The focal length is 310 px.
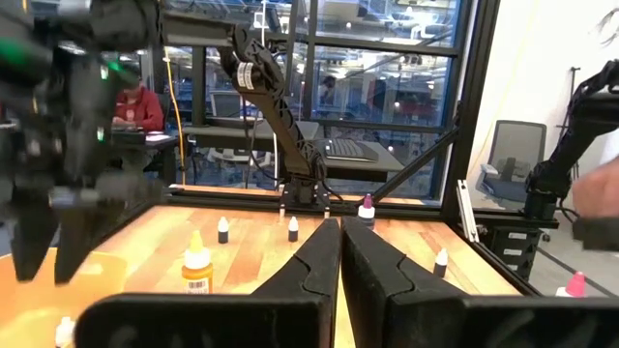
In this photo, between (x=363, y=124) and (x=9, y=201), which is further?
(x=363, y=124)

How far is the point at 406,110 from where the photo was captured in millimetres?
3282

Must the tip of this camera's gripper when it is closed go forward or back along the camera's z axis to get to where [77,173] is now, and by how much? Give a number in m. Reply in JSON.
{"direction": "forward", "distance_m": 0.157}

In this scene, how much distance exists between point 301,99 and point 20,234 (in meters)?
3.12

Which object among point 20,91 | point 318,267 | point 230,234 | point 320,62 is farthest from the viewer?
point 320,62

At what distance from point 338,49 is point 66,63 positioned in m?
3.11

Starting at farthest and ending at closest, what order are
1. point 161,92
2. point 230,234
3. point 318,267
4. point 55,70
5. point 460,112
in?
point 161,92 → point 460,112 → point 230,234 → point 55,70 → point 318,267

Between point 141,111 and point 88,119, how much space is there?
2.60 meters

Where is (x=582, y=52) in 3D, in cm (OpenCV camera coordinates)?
(213.6, -98.4, 244.9)

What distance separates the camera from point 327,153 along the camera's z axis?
1.21m

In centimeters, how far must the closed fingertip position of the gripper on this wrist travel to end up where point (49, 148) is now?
26.7

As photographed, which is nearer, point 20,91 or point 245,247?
point 20,91

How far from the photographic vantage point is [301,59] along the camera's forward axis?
3162 millimetres

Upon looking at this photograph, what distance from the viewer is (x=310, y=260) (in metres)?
0.07

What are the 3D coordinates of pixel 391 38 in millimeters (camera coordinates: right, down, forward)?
(780, -1376, 3085)

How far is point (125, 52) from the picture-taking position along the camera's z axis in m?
0.30

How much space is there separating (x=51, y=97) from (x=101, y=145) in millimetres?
53

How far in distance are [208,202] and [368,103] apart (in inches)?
108.34

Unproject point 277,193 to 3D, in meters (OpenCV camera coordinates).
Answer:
(-0.100, 0.047, 0.888)

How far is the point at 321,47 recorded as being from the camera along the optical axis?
311.2 cm

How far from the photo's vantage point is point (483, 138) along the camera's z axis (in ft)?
9.13

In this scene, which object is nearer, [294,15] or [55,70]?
[55,70]

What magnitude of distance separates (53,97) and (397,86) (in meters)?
3.26

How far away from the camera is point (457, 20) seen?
3.01 meters

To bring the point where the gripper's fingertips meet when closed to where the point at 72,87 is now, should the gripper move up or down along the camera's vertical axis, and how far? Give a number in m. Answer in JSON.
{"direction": "up", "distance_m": 0.098}

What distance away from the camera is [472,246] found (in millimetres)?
667

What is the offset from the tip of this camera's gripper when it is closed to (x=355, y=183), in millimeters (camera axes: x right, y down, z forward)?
(150, 4, 1058)
